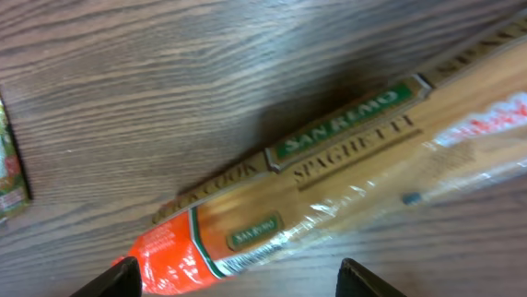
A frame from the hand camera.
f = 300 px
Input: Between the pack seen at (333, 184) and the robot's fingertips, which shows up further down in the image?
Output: The robot's fingertips
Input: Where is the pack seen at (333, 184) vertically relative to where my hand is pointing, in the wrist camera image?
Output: 0.009 m up
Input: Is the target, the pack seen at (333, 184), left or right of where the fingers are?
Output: Right
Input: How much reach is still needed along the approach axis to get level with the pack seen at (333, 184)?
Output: 0.043 m
